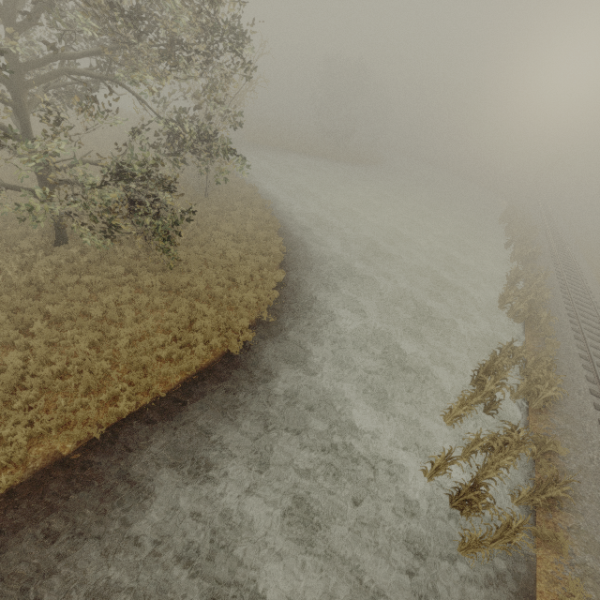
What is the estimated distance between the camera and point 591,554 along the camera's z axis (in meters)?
8.00

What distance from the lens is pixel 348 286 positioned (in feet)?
56.5

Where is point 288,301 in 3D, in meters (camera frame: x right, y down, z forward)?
(-0.57, 0.07, 14.62)

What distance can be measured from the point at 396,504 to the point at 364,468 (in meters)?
1.21

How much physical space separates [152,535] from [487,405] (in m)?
11.8

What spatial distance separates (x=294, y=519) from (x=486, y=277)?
75.3 feet

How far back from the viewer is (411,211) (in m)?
33.6

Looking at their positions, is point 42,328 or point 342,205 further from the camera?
point 342,205

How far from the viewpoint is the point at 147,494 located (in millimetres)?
7277

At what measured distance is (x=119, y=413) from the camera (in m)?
8.38

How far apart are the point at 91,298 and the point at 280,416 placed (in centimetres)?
865

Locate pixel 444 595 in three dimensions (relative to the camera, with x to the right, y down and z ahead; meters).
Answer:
(3.44, 7.03, 7.13)

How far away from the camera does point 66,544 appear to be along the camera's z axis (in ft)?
20.6

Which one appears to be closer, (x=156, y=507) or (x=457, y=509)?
(x=156, y=507)

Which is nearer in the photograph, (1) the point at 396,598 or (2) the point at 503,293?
(1) the point at 396,598

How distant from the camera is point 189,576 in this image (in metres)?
6.39

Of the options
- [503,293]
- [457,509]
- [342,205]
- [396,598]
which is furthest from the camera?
[342,205]

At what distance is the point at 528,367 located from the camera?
1327cm

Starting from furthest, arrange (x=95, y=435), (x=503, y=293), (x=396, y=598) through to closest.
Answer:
(x=503, y=293) > (x=95, y=435) > (x=396, y=598)

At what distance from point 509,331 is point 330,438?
1427 cm

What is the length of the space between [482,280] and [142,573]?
2488 centimetres
